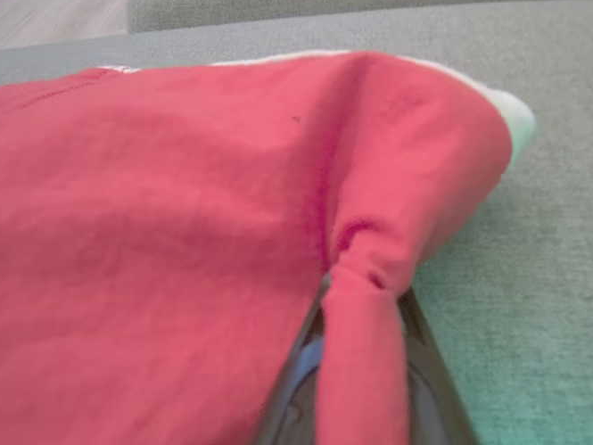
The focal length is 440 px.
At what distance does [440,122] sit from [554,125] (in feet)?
0.235

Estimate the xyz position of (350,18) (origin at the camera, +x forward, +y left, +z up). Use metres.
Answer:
(0.230, -0.028, 0.106)

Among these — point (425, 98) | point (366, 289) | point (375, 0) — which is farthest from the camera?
point (375, 0)

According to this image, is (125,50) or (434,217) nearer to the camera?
(434,217)

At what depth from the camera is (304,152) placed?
0.349 feet

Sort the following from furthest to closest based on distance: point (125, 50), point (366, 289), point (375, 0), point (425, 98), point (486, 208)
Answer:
point (375, 0) → point (125, 50) → point (486, 208) → point (425, 98) → point (366, 289)

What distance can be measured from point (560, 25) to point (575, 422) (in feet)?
0.598

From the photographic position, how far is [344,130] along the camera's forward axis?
0.107 m

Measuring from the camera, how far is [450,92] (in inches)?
3.93

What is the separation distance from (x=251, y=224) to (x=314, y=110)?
32 mm

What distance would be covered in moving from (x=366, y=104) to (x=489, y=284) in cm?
5.5

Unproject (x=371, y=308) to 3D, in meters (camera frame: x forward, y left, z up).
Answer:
(0.073, -0.013, -0.015)

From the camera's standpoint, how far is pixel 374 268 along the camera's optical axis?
8.0cm

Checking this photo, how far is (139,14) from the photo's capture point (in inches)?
16.46

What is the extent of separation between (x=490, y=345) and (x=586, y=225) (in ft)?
0.156

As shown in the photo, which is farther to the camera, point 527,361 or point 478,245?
point 478,245

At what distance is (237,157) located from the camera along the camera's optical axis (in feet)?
0.360

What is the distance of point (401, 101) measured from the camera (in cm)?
10.2

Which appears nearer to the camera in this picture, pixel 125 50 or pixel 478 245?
pixel 478 245

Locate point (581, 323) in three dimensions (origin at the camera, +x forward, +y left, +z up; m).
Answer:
(0.095, -0.068, -0.024)

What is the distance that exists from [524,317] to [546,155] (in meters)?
0.061

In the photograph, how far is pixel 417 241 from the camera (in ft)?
0.273

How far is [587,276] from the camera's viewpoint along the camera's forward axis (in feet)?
0.334
